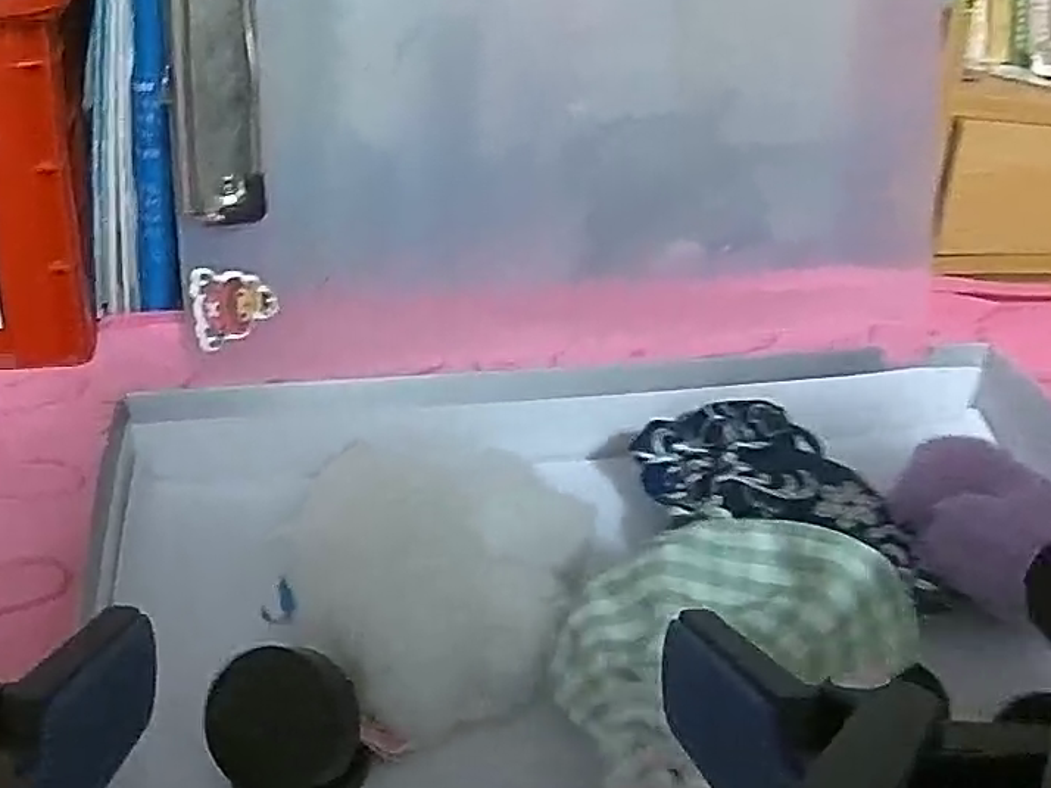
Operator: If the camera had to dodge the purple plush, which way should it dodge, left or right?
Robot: left
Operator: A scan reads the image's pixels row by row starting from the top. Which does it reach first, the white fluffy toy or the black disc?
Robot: the white fluffy toy
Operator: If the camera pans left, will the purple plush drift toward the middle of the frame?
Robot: no
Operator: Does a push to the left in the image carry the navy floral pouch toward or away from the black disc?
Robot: toward
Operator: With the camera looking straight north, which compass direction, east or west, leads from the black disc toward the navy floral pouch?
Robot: east
